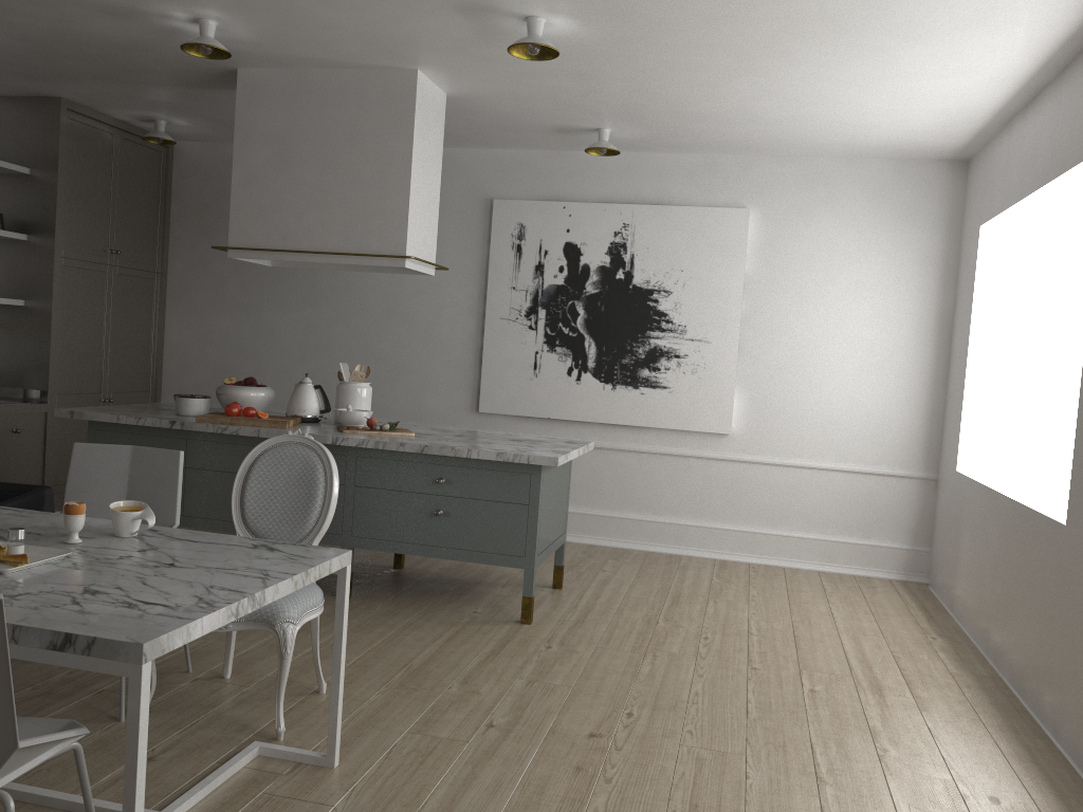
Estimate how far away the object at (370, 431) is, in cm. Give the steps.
Edge pixels: (337, 428), (414, 433)
Actual size ~ 35.5 cm
Apparent size = sqrt((414 - 337)**2 + (433 - 428)**2) = 77 px
Focal length ~ 940 px
Distance = focal length * actual size / apparent size = 940 * 35.5 / 77 = 433.4 cm
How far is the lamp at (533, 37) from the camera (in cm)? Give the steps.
Edge pixels: (507, 50), (558, 51)
Actual size ~ 19.2 cm
Apparent size = sqrt((558 - 507)**2 + (51 - 50)**2) = 51 px
Distance = focal length * actual size / apparent size = 940 * 19.2 / 51 = 353.9 cm
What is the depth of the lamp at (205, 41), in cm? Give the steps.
Edge pixels: (180, 48), (227, 48)
Actual size ~ 18.9 cm
Apparent size = 227 - 180 = 47 px
Distance = focal length * actual size / apparent size = 940 * 18.9 / 47 = 378.0 cm
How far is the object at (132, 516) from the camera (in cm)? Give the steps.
Edge pixels: (111, 518), (155, 518)
Actual size ~ 11.4 cm
Apparent size = 155 - 111 = 44 px
Distance = focal length * actual size / apparent size = 940 * 11.4 / 44 = 243.5 cm
